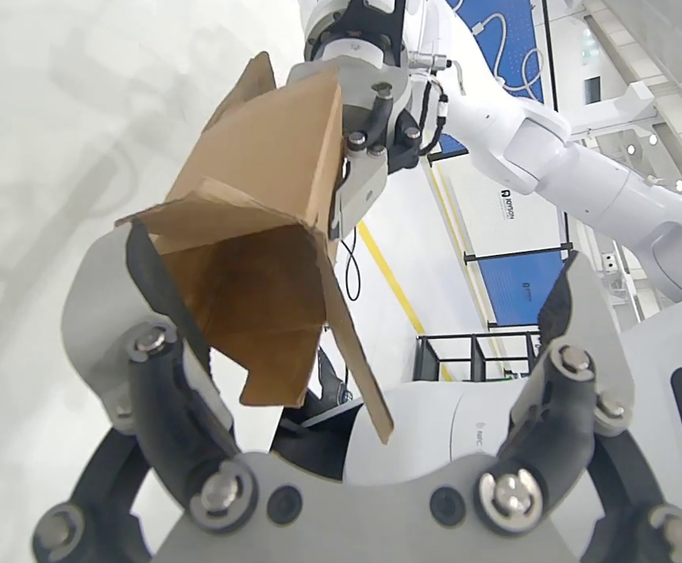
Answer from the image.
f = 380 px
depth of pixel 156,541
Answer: 30.7 centimetres
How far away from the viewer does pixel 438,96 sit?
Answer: 25.6 centimetres
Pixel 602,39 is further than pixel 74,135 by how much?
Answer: 429.2 centimetres
